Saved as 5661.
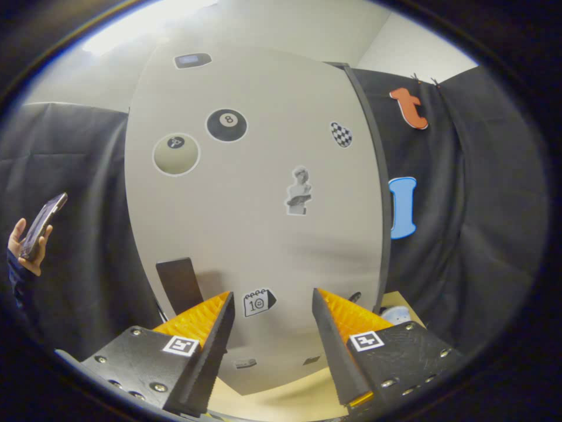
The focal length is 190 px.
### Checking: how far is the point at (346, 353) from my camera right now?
61 millimeters.

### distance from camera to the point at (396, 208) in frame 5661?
827 millimeters or so.

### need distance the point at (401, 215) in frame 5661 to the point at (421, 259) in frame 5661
Just about 349 millimeters.

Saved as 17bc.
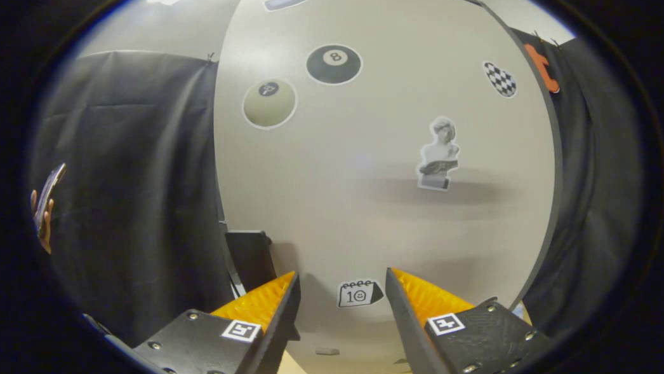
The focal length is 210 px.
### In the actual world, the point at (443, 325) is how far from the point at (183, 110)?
Somewhere around 899 millimeters.

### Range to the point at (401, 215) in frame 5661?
Around 828 millimeters.

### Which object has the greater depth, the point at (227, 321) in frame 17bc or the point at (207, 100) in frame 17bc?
I think the point at (207, 100) in frame 17bc.

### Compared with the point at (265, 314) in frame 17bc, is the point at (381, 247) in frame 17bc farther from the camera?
Yes

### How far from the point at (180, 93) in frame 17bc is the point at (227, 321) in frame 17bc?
I get 872 millimeters.

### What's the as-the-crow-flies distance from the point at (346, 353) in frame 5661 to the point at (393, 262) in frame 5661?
About 1022 millimeters, straight-line.

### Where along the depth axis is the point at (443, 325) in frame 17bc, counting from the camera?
I'd say 59 millimeters.

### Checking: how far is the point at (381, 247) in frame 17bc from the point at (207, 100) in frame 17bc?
About 945 millimeters apart.

